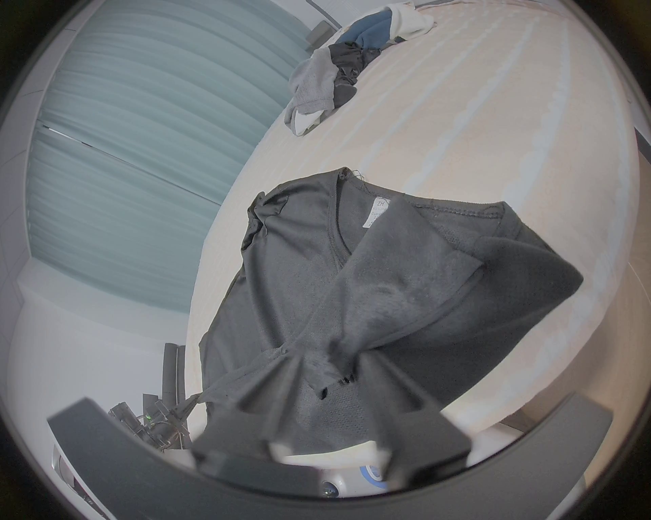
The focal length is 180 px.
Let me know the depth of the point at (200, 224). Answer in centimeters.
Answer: Maybe 145.5 centimeters.
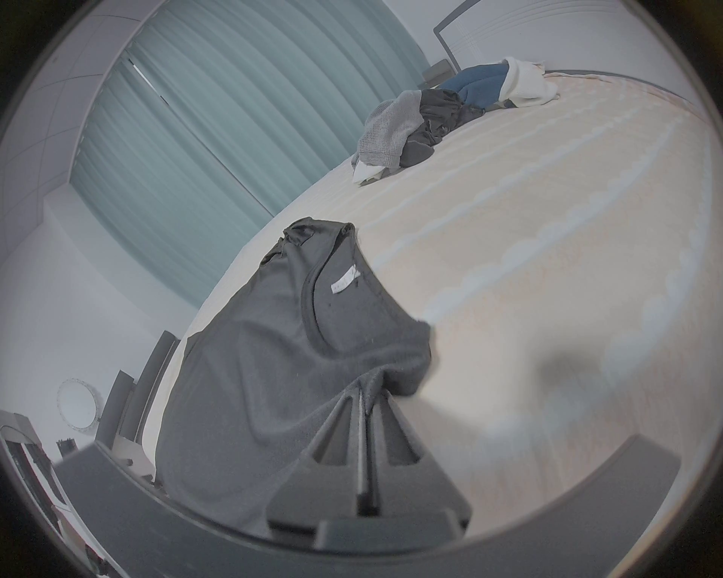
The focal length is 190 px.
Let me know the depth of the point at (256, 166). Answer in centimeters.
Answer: Maybe 124.4 centimeters.
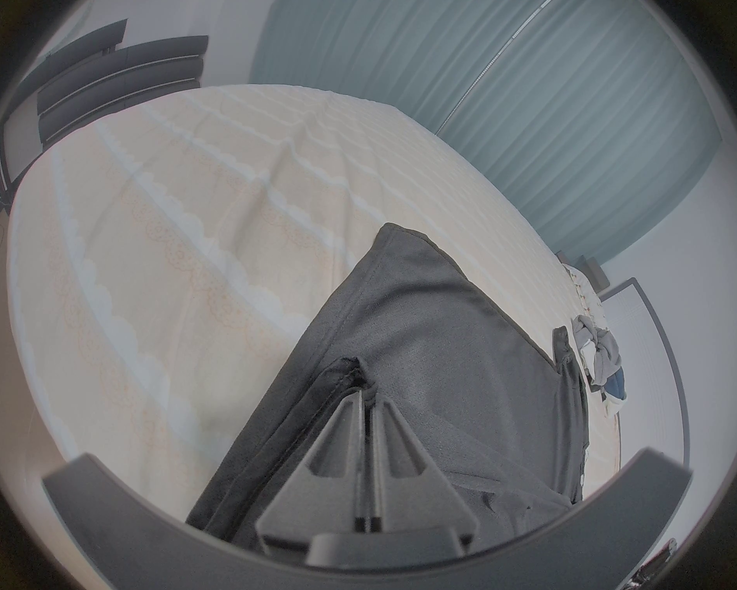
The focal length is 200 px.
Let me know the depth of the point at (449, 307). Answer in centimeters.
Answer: Maybe 18.3 centimeters.
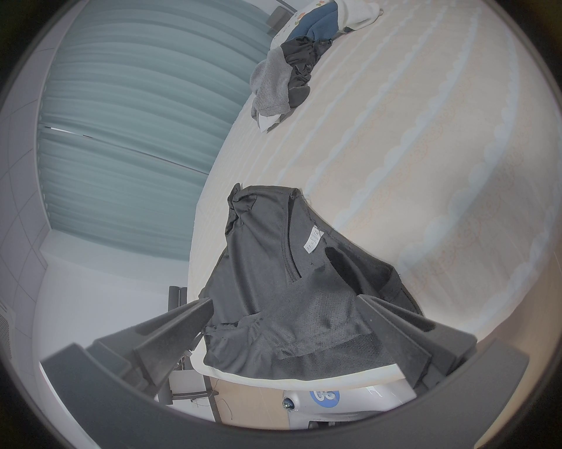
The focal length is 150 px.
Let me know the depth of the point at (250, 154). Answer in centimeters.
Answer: Maybe 44.7 centimeters.
